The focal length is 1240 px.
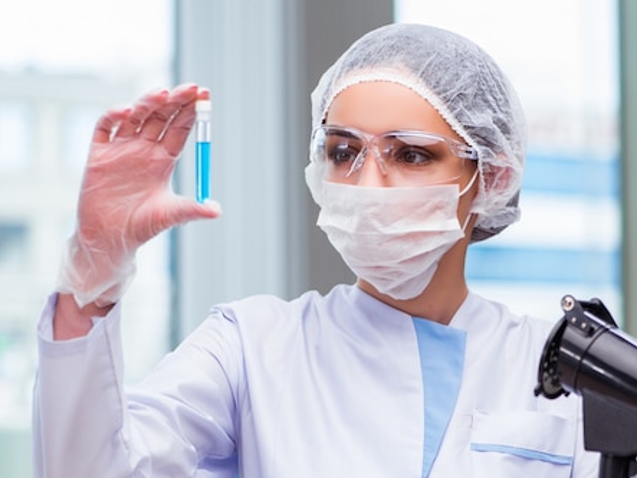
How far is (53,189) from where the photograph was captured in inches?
122

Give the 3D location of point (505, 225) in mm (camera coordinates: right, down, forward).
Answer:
(237, -17, 1561)

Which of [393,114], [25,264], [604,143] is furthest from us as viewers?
[604,143]

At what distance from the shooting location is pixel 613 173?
3.66m

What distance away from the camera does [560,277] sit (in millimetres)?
3595

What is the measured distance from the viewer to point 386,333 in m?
1.46

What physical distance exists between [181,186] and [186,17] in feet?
1.44

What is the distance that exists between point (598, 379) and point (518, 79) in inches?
102

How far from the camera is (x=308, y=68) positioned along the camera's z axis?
10.7 feet

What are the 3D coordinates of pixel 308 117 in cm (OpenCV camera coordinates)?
(-3, -32, 323)

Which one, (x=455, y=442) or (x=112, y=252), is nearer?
(x=112, y=252)

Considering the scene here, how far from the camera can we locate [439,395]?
55.8 inches

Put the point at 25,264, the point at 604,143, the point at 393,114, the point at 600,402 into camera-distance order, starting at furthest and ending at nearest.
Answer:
the point at 604,143 > the point at 25,264 > the point at 393,114 > the point at 600,402

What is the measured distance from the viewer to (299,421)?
4.58ft

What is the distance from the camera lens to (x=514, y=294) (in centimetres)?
350

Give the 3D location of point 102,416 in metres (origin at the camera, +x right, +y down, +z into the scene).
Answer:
(-0.19, 0.16, 1.10)

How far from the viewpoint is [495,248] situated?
11.5 ft

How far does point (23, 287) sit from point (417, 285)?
1834mm

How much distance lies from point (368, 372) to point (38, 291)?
181cm

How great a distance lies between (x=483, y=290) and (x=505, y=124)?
200cm

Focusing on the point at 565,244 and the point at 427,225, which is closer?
the point at 427,225

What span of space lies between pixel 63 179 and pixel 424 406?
189cm

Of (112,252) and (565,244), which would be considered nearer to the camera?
(112,252)
